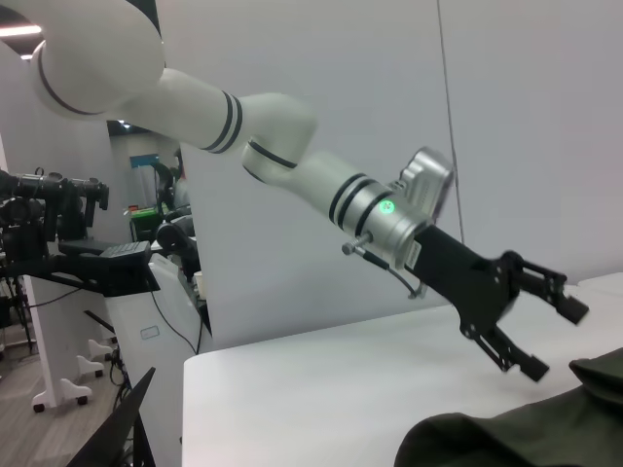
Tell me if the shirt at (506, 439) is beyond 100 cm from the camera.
no
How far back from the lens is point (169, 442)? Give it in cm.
176.4 cm
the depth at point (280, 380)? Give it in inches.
26.3 in
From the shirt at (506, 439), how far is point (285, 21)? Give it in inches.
24.6 in
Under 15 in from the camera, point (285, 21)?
no
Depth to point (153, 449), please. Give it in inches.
69.4 in
